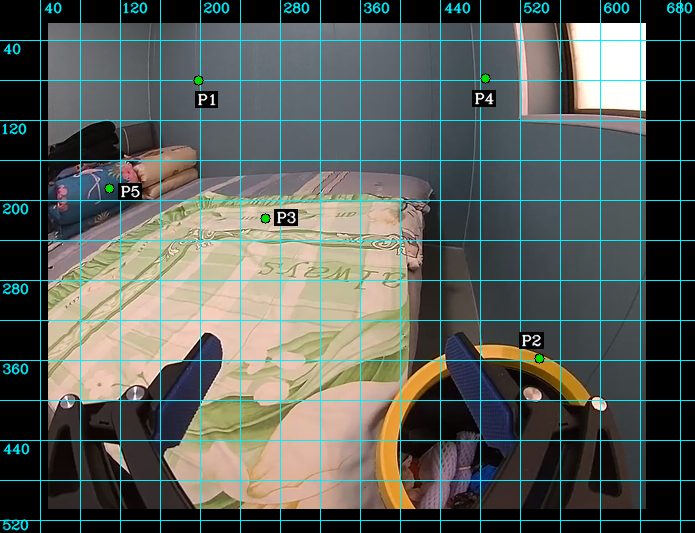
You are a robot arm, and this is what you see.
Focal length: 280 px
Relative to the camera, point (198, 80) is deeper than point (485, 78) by 59 centimetres.
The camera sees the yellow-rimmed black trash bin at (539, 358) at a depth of 29 centimetres.
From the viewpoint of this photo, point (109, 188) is 112 centimetres away.
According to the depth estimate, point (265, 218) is 94 centimetres from the camera.
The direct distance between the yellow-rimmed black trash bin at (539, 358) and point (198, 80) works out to 253 centimetres.
